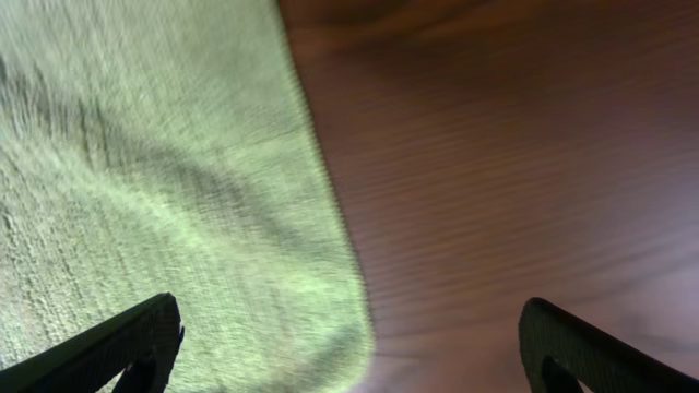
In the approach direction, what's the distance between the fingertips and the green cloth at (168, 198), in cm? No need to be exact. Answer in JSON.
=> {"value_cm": 10}
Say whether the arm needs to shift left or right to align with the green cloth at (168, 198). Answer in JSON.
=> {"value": "left"}
